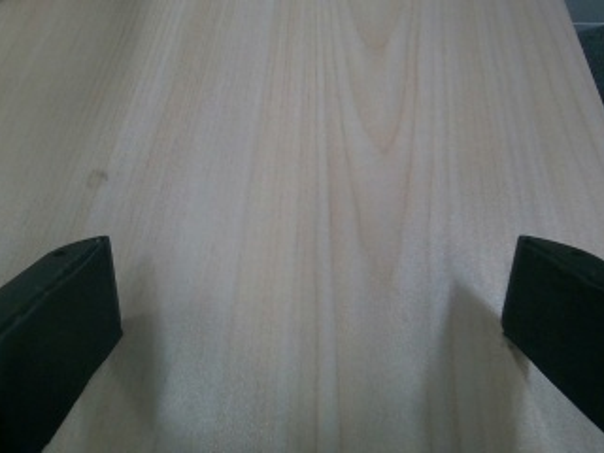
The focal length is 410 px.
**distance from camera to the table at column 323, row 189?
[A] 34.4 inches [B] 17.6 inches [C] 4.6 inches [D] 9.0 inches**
[C]

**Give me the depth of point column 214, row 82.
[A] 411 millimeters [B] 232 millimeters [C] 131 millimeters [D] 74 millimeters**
[C]

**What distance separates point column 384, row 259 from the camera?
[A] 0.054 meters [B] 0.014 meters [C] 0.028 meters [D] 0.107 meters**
[D]

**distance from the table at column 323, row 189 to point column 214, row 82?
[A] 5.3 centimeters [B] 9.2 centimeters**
[A]

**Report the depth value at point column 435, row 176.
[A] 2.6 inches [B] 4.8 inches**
[B]

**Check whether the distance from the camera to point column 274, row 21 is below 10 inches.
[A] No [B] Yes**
[B]

